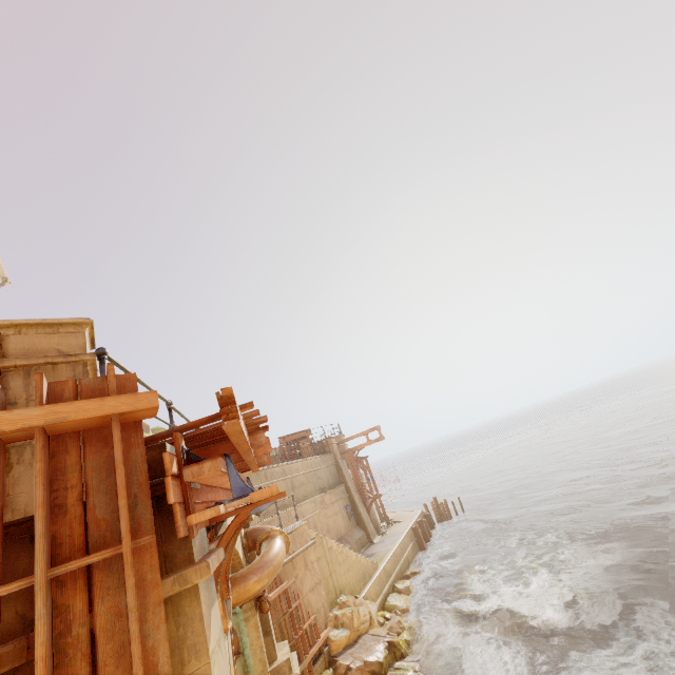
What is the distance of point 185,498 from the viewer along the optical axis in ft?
8.60

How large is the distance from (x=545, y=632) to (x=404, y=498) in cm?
4705

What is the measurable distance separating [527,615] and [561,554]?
22.1 feet

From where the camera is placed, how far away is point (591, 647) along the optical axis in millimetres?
9656

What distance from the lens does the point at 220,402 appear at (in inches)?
97.4

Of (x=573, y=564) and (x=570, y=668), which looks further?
(x=573, y=564)

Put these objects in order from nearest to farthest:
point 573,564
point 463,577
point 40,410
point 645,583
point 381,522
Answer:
point 40,410 < point 645,583 < point 573,564 < point 463,577 < point 381,522

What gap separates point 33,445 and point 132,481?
723 mm

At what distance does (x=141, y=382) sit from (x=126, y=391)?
1301 millimetres

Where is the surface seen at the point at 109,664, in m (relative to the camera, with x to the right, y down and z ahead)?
(-1.38, 1.98, 2.04)

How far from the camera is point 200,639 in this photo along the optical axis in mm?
2377

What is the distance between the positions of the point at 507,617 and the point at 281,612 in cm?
840

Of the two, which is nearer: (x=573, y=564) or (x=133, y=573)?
(x=133, y=573)

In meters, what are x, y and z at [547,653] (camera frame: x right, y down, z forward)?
(6.14, 9.21, 9.84)

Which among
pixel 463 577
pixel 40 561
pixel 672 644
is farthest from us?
pixel 463 577

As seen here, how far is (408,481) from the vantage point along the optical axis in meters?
78.7

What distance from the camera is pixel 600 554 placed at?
14945 mm

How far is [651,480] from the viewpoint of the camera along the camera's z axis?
22.2 m

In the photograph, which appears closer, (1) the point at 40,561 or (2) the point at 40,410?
(1) the point at 40,561

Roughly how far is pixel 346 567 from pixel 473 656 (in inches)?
194

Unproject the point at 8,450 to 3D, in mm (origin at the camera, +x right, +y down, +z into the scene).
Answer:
(-2285, 789, 2348)

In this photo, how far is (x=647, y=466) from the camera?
2541 centimetres

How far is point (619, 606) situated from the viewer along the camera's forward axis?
1109 cm
